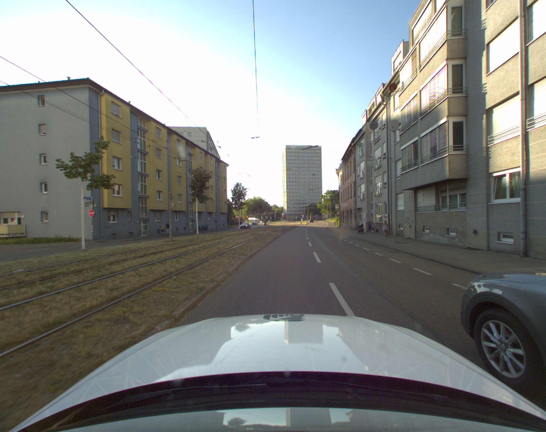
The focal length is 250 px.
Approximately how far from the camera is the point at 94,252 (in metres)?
12.1

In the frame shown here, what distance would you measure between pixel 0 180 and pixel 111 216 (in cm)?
1063

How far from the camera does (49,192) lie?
25.0 meters

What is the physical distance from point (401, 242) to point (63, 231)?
29.7 metres

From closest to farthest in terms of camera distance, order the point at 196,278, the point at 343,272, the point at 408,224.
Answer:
the point at 196,278 → the point at 343,272 → the point at 408,224

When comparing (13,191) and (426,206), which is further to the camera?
(13,191)

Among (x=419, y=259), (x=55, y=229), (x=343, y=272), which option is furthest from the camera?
(x=55, y=229)

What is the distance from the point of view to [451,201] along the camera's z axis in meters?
13.5

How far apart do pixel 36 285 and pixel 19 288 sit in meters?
0.30

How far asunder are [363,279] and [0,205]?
35326 millimetres

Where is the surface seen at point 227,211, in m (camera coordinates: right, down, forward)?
(-10.60, -0.97, 60.38)

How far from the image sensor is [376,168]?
25682 millimetres

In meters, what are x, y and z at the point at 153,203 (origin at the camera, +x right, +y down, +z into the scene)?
(-15.17, -1.59, 32.71)

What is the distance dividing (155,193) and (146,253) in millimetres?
24575

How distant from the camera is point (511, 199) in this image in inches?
375

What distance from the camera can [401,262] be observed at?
896cm

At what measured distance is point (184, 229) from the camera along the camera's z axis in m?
42.0

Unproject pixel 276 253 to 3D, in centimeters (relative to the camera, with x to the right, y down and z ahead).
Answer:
(17, 171, 1143)

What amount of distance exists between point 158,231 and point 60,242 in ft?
42.6

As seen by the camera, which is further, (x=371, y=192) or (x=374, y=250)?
(x=371, y=192)

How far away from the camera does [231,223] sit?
255 feet

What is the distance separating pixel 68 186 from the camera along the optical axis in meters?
24.7
